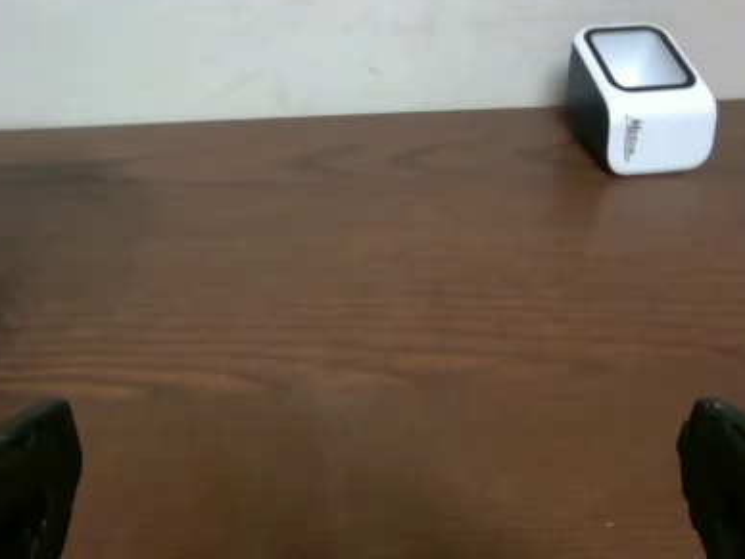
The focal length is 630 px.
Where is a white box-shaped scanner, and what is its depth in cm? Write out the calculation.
Pixel: (640, 97)
Endpoints: (567, 99), (713, 99)
Span in the image = 713 − 567 = 146 px
Actual span ≈ 11.8 cm
Distance from the camera = focal length × actual span / span in the image = 630 × 11.8 / 146 = 50.9 cm
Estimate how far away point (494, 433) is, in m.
0.29
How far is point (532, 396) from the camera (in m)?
0.31
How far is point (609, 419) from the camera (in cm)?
29.9
